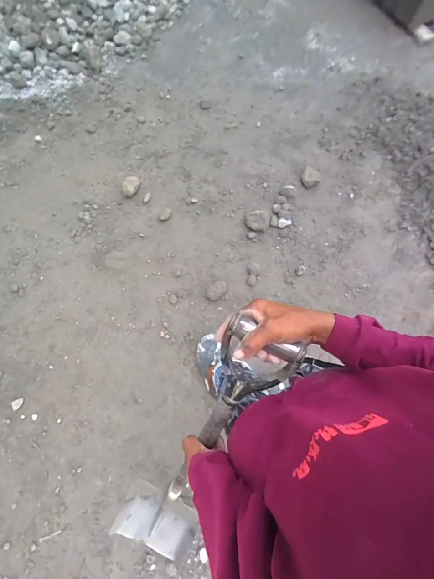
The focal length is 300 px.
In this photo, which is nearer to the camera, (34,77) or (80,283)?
(80,283)

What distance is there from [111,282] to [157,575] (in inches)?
47.92

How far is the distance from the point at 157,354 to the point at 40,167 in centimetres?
133.7

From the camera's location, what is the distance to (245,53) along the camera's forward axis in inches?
80.00

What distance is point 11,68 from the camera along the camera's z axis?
1.776 m

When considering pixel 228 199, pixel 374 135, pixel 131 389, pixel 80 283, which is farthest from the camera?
pixel 374 135

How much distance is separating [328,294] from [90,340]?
1188mm

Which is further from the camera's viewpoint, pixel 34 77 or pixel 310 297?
pixel 34 77

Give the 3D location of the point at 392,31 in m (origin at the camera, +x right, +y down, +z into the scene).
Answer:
(1.217, -1.793, 2.057)

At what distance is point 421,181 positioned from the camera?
1681 mm

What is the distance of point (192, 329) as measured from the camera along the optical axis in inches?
55.25

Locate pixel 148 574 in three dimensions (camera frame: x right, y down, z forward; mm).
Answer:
(-264, 1099, 1142)

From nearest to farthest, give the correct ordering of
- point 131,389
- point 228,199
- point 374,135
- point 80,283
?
point 131,389, point 80,283, point 228,199, point 374,135

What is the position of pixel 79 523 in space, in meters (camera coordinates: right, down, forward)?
(-0.554, 0.942, 1.194)

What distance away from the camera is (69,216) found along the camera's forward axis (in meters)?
1.655

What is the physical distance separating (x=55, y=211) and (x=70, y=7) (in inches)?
55.08

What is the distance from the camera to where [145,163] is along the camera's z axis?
5.746 ft

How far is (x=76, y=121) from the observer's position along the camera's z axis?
184.6cm

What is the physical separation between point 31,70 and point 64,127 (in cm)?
38.4

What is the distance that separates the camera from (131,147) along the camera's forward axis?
1.781 meters

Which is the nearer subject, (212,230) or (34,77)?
(212,230)

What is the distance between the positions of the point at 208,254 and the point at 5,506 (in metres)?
1.373

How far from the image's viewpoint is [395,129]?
5.984 feet
